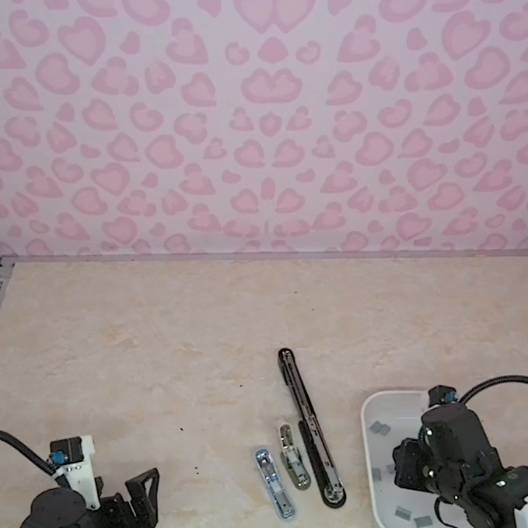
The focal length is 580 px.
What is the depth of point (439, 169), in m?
1.112
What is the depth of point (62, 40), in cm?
92.3
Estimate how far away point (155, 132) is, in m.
1.046
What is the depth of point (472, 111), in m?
1.019
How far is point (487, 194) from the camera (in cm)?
115.2
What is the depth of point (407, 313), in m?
1.139
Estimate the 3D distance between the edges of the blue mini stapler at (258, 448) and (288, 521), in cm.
11.7
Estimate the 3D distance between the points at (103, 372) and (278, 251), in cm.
45.6
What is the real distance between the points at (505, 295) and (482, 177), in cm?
24.4
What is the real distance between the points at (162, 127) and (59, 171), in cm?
22.4
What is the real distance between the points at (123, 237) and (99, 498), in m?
0.654
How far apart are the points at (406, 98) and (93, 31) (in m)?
0.529
